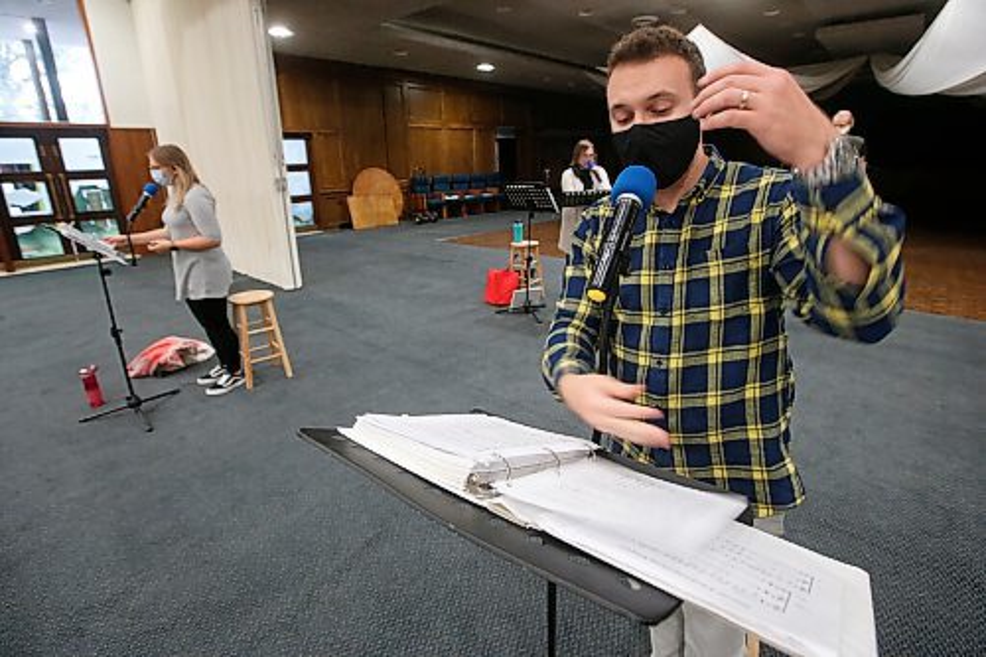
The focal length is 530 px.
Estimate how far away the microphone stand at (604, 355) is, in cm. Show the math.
Opposite edges: (617, 251), (591, 441)
Actual size ≈ 26.8 cm
Size in the image = √((617 − 591)² + (441 − 251)²) = 192 px
Distance from the camera = focal length × actual size / size in the image = 530 × 26.8 / 192 = 74.0 cm
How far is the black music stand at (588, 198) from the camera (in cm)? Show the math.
Opposite edges: (560, 201), (610, 197)
Actual size ≈ 39.0 cm
Size in the image = √((610 − 560)² + (201 − 197)²) = 50 px
Distance from the camera = focal length × actual size / size in the image = 530 × 39.0 / 50 = 413.4 cm
